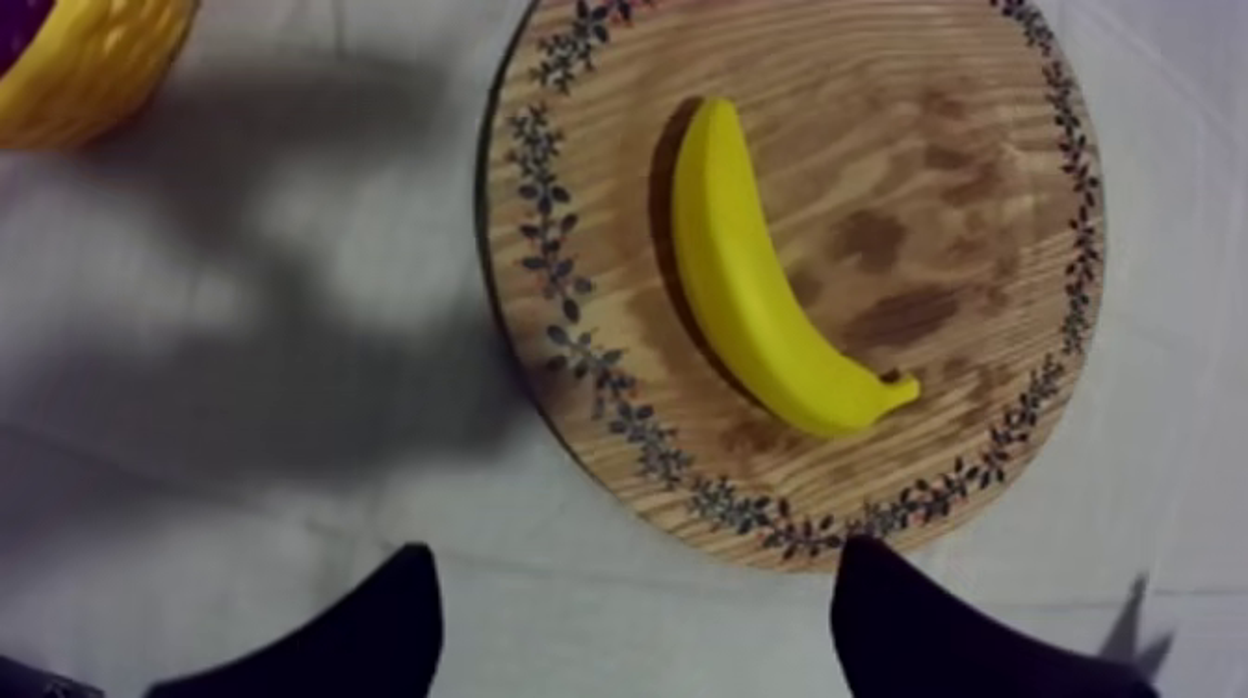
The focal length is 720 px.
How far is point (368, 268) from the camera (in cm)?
26.6
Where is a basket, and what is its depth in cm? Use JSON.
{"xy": [86, 67], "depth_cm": 15.1}
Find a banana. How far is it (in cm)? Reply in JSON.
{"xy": [753, 279], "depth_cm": 26.7}
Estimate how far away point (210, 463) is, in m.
0.258
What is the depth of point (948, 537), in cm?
34.9
